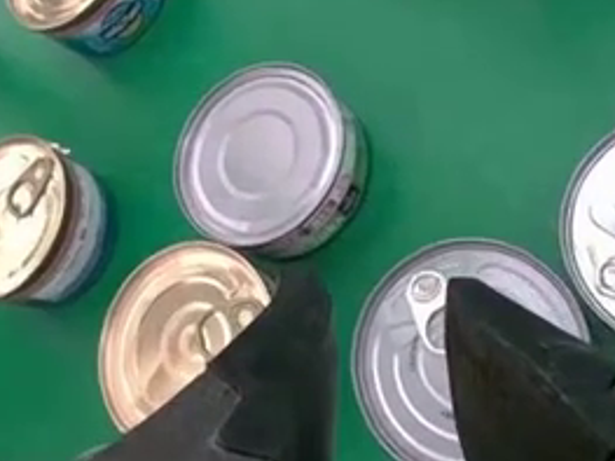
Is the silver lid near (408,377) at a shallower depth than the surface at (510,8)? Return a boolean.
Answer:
true
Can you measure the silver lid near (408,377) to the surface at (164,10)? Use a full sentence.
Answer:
The segment joining the silver lid near (408,377) and the surface at (164,10) has a length of 266 mm.
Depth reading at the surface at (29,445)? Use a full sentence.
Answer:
From where the picture was taken, the surface at (29,445) is about 392 mm away.
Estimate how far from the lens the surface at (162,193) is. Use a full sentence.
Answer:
From the lens, the surface at (162,193) is about 397 mm away.
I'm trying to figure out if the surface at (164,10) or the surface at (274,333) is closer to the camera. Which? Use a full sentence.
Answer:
Of the surface at (274,333) and the surface at (164,10), the one nearer the lens is the surface at (274,333).
